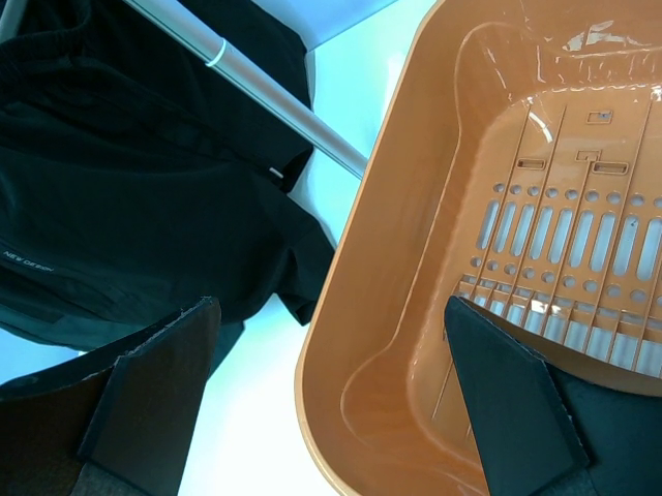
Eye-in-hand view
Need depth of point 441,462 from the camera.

The depth is 31.3 cm.

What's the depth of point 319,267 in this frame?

About 46.7 cm.

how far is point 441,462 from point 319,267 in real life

Roughly 23.6 cm in a straight line.

